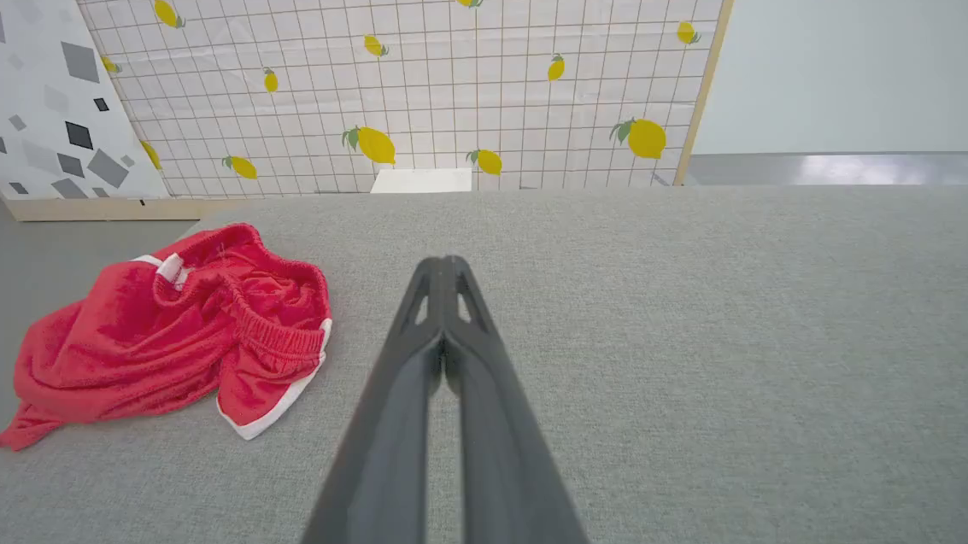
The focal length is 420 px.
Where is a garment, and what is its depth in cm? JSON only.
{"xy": [198, 320], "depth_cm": 26.5}
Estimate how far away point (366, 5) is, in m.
0.789
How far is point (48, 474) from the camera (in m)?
0.241
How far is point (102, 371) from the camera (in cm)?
24.6
